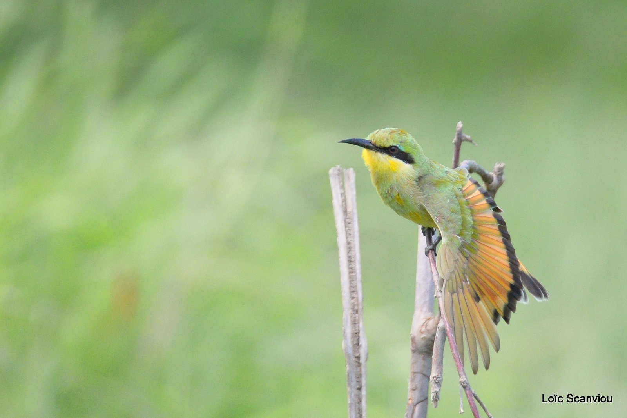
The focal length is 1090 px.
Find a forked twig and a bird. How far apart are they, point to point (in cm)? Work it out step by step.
Forked twig: at (443, 324), depth ~ 62.7 cm
Bird: at (460, 233), depth ~ 74.5 cm
Offset in the image plane ~ 5.6 cm
Depth offset = 74.5 - 62.7 = 11.8 cm
Total distance = sqrt(offset in the image plane**2 + depth offset**2) = sqrt(5.6**2 + 11.8**2) = 13.1 cm
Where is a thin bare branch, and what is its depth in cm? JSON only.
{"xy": [438, 361], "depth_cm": 61.3}
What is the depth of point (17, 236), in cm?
98.6
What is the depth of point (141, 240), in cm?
101.6
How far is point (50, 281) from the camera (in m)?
0.984
